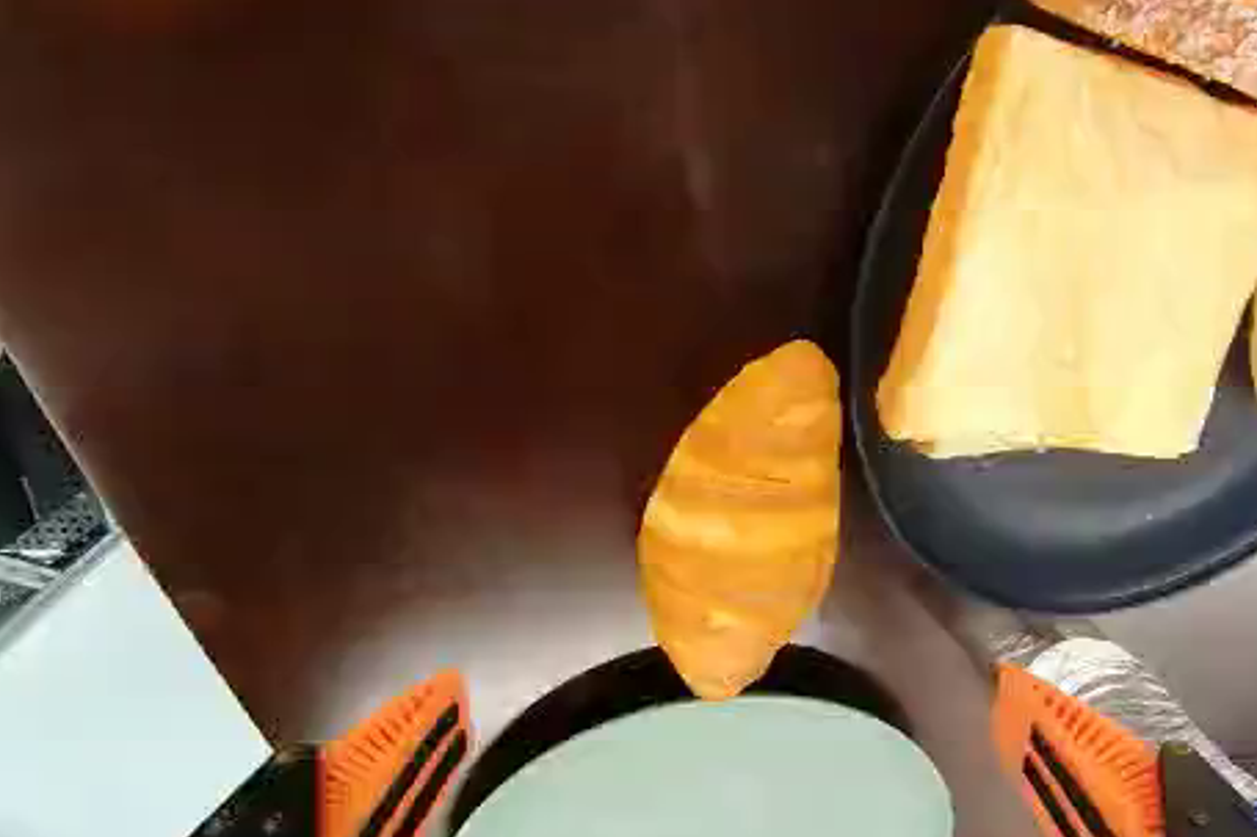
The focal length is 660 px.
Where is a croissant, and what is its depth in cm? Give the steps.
Position in the image: (741, 509)
Opposite edges: (645, 516), (838, 521)
Apparent size = sqrt((838 - 645)^2 + (521 - 516)^2) = 193 px
Actual size: about 6.4 cm
Depth = focal length * actual size / apparent size = 660 * 6.4 / 193 = 21.9 cm
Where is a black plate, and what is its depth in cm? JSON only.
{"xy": [1048, 531], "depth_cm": 27.9}
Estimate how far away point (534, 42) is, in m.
0.171
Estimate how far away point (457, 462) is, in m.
0.222
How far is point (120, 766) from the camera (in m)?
1.165
